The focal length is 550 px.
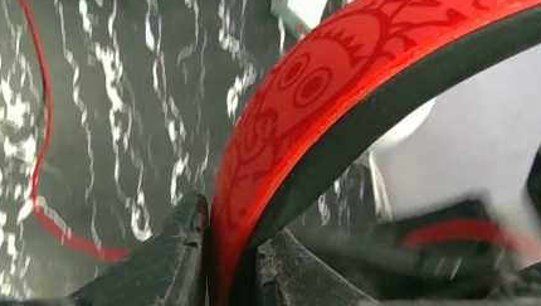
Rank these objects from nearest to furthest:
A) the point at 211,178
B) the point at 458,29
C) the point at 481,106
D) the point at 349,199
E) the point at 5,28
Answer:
the point at 458,29
the point at 5,28
the point at 211,178
the point at 481,106
the point at 349,199

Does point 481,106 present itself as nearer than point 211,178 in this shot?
No

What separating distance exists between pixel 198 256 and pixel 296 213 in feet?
0.07

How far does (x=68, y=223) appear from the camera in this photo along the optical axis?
1.593ft

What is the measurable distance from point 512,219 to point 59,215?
1.203 ft

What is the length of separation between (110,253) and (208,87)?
0.21 meters

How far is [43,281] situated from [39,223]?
51 millimetres

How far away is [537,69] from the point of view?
669mm

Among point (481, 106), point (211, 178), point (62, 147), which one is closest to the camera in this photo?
point (62, 147)

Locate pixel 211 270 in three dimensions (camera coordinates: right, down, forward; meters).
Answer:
(-0.012, 0.024, 0.112)

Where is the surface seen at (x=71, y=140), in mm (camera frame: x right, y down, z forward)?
(-184, -12, 491)

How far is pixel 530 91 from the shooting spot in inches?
26.74

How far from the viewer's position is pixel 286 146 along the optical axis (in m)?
0.10

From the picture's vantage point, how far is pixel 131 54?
541mm

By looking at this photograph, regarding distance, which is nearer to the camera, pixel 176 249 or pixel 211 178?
pixel 176 249

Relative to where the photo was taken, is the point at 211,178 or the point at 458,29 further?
the point at 211,178

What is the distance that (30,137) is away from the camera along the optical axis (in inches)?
18.31

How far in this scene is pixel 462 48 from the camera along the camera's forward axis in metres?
0.10

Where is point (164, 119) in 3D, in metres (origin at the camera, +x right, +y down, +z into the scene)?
(-0.112, -0.036, 0.564)

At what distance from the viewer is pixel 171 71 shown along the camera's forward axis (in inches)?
22.57

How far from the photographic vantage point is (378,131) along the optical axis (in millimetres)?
102

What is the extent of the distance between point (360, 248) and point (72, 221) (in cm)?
29.3
